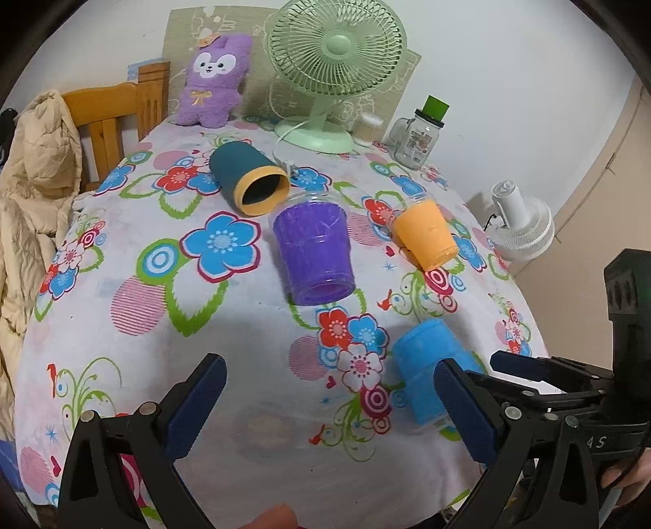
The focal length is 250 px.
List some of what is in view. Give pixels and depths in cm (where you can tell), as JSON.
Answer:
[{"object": "white fan", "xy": [521, 228], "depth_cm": 64.4}, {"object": "cotton swab tub", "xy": [368, 128], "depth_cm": 48.9}, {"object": "glass jar", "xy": [419, 134]}, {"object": "beige jacket", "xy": [29, 195]}, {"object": "dark teal cup", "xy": [248, 179], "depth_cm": 22.9}, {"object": "green fan", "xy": [334, 69], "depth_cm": 27.6}]

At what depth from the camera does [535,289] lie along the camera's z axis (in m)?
1.005

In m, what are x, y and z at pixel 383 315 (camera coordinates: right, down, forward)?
(0.054, 0.031, 0.242)

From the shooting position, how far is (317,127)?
0.442 metres

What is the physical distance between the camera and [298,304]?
216mm

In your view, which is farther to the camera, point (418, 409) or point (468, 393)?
point (418, 409)

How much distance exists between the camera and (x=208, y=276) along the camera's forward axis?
209 millimetres

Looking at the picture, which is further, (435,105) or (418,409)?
(435,105)

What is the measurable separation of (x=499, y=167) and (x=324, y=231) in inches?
35.13

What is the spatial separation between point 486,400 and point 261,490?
0.150 meters

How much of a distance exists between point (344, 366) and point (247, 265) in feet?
0.421

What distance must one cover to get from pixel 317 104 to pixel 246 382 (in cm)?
49.1

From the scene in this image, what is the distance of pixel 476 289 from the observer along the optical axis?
320mm

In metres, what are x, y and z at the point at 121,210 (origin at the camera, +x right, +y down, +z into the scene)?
(-0.251, -0.089, 0.216)

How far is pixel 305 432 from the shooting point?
0.157 meters

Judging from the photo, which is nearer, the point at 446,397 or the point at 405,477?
the point at 446,397

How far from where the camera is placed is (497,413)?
0.205 ft

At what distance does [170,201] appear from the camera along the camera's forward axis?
0.814 ft
